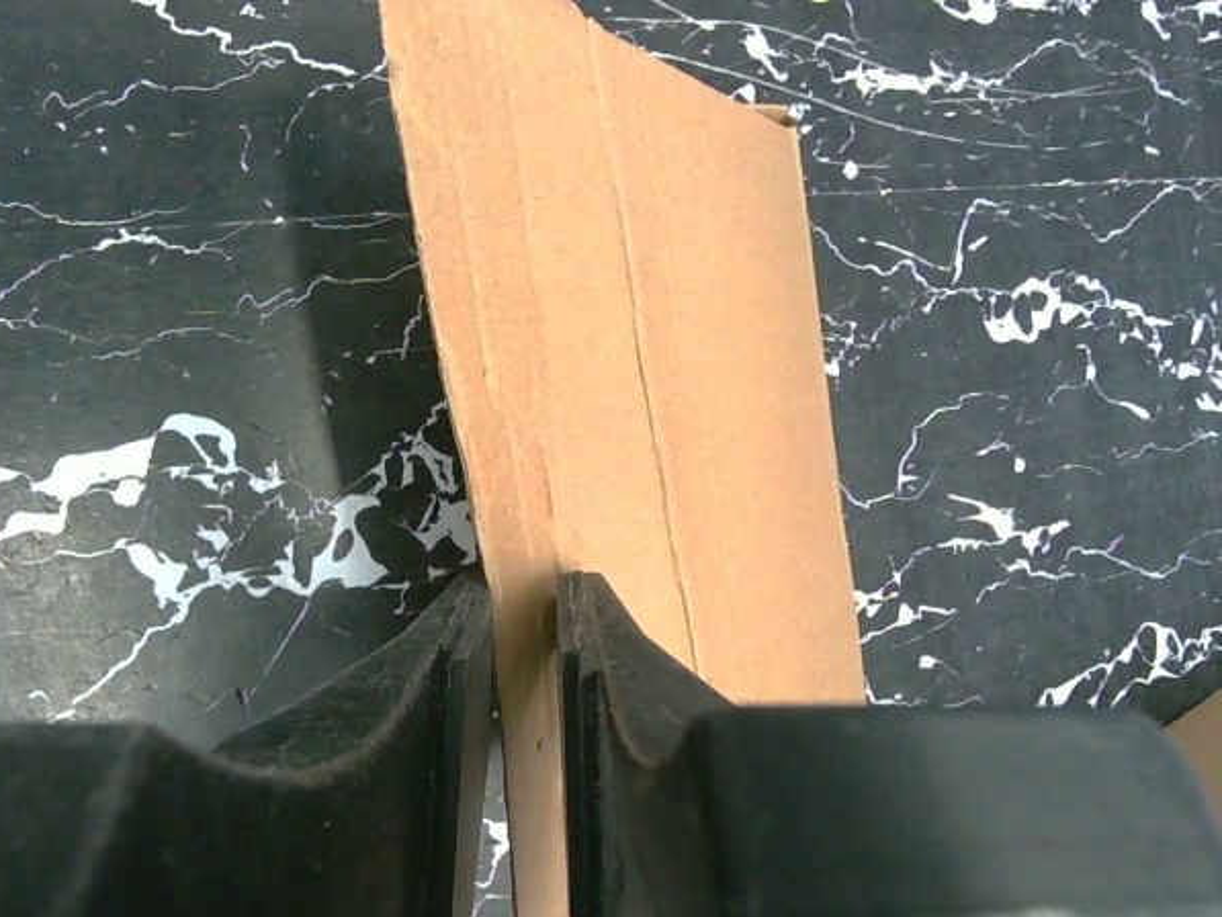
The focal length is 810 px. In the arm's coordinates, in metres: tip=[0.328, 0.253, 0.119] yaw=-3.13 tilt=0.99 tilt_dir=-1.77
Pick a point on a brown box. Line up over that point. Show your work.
Brown box: pixel (522, 134)
Where the gripper would land: (524, 589)
Error right in the image ≈ -0.001 m
Error up in the image ≈ 0.086 m
Image right, in the arm's axes = (cos(yaw), sin(yaw)) = (cos(-3.13), sin(-3.13)) = (-1.000, -0.012)
Image up, in the arm's axes = (-sin(yaw), cos(yaw)) = (0.012, -1.000)
Move = error right · image right + error up · image up = -0.001 · (-1.000, -0.012) + 0.086 · (0.012, -1.000) = (0.002, -0.086) m
New position = tip + move = (0.328, 0.253) + (0.002, -0.086) = (0.330, 0.167) m
Length of the move = √(0.002² + (-0.086)²) = 0.086 m
Lined up before the move (within 0.02 m)? 0.086 ≥ 0.02, so no
